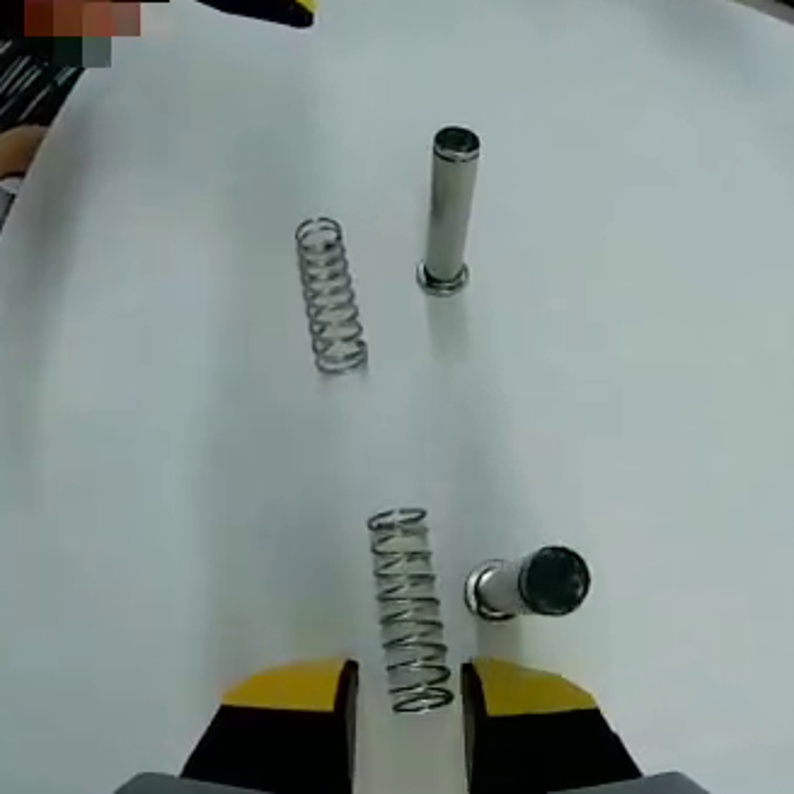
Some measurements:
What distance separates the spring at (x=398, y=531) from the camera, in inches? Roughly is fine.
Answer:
The spring at (x=398, y=531) sits about 6 inches away.
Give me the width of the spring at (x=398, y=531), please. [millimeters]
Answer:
The spring at (x=398, y=531): about 17 millimeters.
